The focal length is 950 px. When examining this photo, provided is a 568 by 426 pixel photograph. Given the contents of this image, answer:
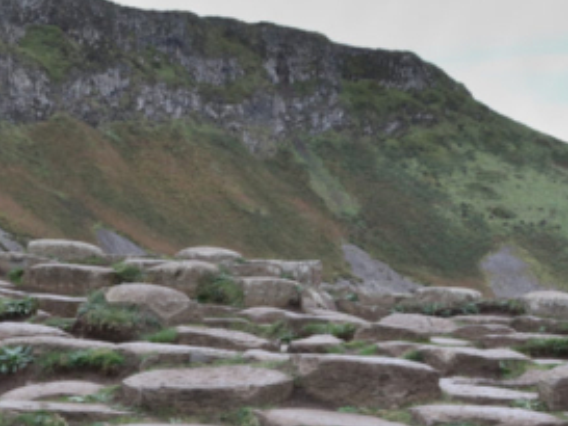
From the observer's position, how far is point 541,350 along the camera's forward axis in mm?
11119

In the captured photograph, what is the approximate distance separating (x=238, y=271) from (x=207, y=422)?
9.93m

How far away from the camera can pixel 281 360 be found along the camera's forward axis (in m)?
8.15

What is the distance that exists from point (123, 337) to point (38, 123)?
2730 inches

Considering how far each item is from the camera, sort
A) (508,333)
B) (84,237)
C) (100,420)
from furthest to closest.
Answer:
(84,237)
(508,333)
(100,420)

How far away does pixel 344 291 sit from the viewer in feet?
64.0

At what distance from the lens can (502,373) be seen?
9.32 metres

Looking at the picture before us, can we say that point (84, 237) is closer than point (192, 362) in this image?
No

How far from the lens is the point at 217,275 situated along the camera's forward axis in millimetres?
13206

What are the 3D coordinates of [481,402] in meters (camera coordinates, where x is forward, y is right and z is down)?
(7.60, 1.56, 1.50)

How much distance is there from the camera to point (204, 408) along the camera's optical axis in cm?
679

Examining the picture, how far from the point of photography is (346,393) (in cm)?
756

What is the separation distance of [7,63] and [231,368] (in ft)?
238

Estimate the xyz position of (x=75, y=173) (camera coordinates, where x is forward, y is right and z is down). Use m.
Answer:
(72.34, -15.97, -3.03)

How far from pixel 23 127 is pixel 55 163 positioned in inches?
174

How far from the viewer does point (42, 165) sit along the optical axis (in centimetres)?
7096

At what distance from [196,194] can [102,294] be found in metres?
68.7

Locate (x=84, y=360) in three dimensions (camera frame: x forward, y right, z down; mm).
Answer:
(7738, -1653, 1221)

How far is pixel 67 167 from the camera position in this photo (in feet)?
238

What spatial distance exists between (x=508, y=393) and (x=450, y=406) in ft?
2.81

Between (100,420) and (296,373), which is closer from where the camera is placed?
(100,420)

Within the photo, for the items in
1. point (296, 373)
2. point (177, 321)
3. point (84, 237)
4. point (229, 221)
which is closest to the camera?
point (296, 373)

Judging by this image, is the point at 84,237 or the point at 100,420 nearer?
the point at 100,420
